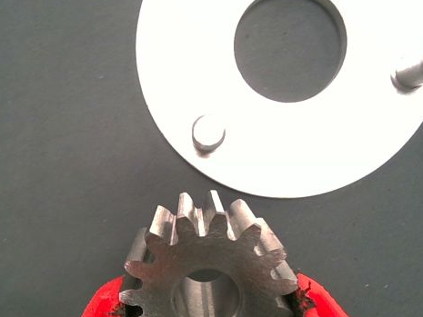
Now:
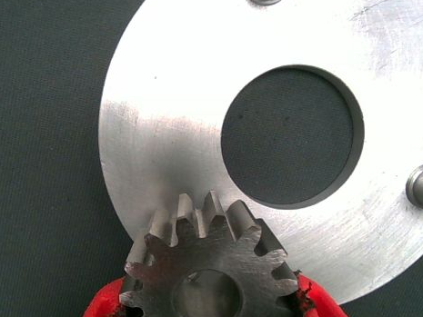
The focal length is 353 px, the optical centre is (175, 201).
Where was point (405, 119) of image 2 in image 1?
[379, 20]
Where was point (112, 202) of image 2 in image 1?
[152, 112]
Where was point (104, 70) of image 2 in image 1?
[140, 12]
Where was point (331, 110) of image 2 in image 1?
[319, 23]
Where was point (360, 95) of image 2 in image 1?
[340, 5]
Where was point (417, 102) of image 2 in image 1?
[387, 5]
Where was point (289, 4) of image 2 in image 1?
out of view
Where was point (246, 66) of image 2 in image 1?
out of view
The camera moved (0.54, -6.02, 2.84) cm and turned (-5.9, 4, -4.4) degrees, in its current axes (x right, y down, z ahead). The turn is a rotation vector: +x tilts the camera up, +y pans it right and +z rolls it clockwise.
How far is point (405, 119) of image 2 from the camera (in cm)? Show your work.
Same point in image 1: (379, 20)
Lens distortion: too large to triangulate
Depth by eye ~ 12.2 cm
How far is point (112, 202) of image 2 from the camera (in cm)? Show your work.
Same point in image 1: (152, 112)
Lens distortion: small
With the camera's turn undone = (152, 112) rotated by (5.9, -4, 4.4) degrees = (135, 69)
Disparity in y = 69 - 202 = -133 px
Pixels from centre = 69 - 201 = -132 px
Depth = (focal length * move down - pixels from centre * move ahead) / disparity = (353 * (-6.02) - (-132) * 2.84) / (-133) = (-2125.06 - (-374.88)) / (-133) = -1750.18 / (-133) = 13.2 cm
